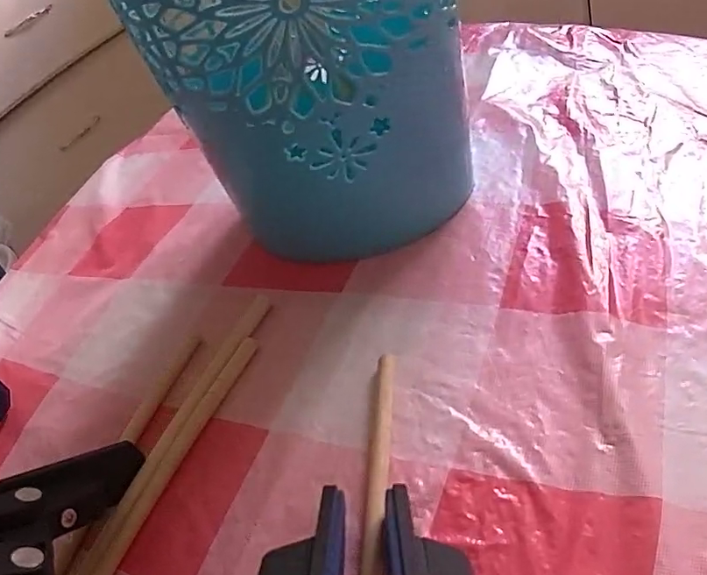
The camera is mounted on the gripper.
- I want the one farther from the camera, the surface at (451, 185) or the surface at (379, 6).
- Ranking the surface at (451, 185) and the surface at (379, 6) by depth, the farther comes out as the surface at (451, 185).
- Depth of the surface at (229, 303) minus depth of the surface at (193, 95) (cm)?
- From the viewpoint, the surface at (229, 303) is farther than the surface at (193, 95) by approximately 4.4 cm.
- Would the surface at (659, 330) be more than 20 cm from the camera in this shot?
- no
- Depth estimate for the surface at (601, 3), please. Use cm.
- The surface at (601, 3) lies at roughly 87.6 cm from the camera.
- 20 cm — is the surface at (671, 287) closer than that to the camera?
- yes
